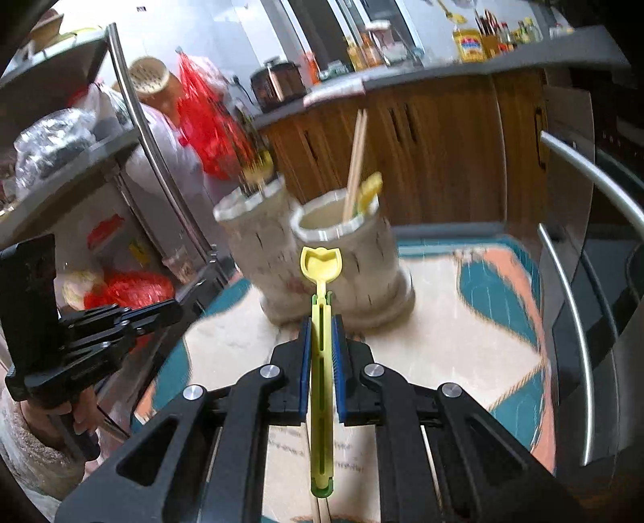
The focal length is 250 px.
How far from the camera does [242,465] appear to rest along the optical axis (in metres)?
0.042

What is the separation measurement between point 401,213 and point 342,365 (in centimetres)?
113.4

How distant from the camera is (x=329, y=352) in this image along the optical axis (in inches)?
4.37

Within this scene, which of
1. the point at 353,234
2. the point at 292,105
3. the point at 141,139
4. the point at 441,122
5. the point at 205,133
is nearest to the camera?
the point at 353,234

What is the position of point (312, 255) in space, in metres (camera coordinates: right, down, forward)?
(-0.004, -0.005, 0.153)

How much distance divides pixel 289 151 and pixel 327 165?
205mm

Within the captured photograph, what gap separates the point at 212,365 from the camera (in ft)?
0.895

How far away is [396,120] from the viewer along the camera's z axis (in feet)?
2.737

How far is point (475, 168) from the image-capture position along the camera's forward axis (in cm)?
81.3

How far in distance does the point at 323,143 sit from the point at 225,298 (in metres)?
0.899

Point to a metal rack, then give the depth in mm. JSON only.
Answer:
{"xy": [133, 133], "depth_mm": 397}

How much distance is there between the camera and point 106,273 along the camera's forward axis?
498 mm

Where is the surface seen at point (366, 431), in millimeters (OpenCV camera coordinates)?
(37, 131, 159)

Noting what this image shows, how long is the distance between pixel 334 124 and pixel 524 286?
98.5 centimetres

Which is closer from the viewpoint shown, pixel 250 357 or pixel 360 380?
pixel 360 380

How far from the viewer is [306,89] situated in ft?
3.628

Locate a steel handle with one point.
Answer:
(571,305)

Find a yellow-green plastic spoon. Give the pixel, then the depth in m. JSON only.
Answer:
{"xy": [320, 265], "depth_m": 0.152}

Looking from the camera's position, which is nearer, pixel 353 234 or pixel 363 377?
pixel 363 377

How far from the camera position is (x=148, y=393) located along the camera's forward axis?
0.255 metres
